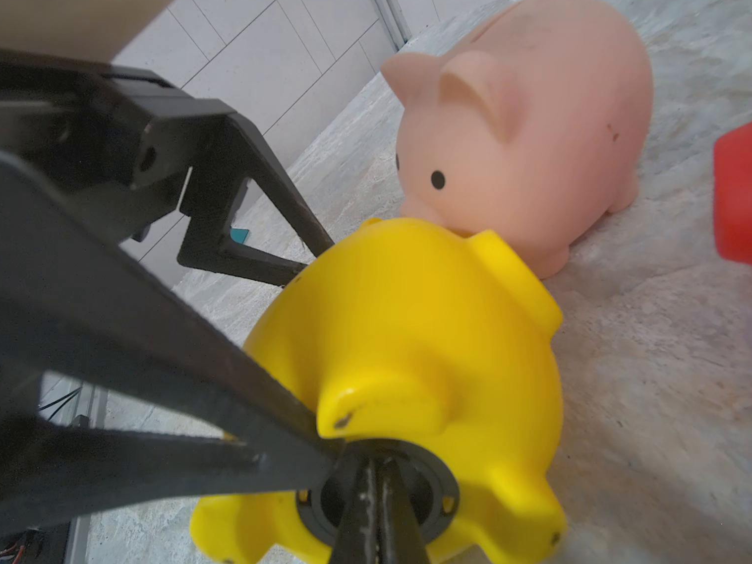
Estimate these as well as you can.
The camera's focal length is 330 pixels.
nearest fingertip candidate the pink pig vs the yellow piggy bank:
the yellow piggy bank
